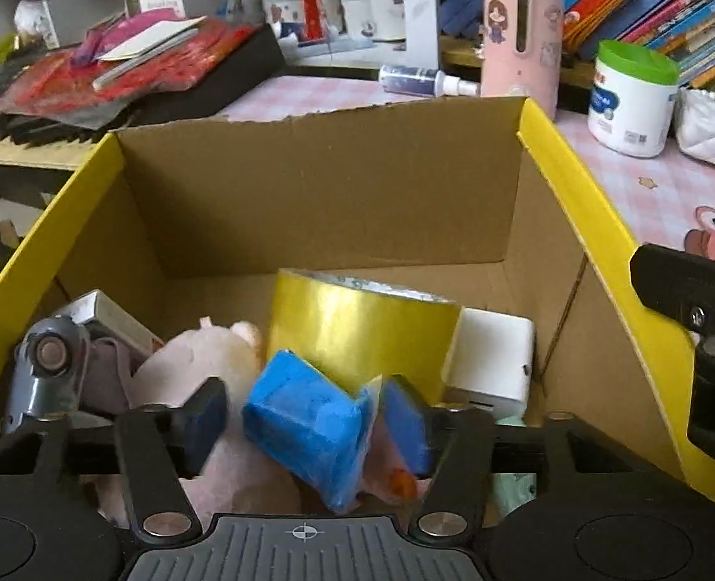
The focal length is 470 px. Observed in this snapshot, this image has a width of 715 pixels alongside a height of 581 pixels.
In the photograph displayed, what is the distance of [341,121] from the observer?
9.23 inches

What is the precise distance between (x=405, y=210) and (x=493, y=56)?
26.0 centimetres

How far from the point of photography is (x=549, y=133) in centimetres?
20.2

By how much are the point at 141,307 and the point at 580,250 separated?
238 mm

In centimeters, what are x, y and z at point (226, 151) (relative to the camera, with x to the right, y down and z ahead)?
(-7.2, -7.7, 24.5)

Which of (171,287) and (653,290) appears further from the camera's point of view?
(171,287)

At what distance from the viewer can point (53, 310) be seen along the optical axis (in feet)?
0.58

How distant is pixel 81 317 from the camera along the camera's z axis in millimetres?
166

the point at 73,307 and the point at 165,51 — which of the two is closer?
the point at 73,307

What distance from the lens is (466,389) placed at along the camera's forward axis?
0.21 m

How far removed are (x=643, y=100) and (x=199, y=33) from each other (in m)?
0.56

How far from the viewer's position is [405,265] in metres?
0.31

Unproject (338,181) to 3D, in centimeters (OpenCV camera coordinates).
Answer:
(-1.0, -6.2, 26.0)

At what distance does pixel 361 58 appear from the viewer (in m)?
0.64

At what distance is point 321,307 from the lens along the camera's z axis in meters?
0.18

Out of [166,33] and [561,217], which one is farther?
[166,33]

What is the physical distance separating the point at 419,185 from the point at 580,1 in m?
0.44

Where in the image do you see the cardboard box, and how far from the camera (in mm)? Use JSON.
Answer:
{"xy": [323, 191], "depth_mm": 265}
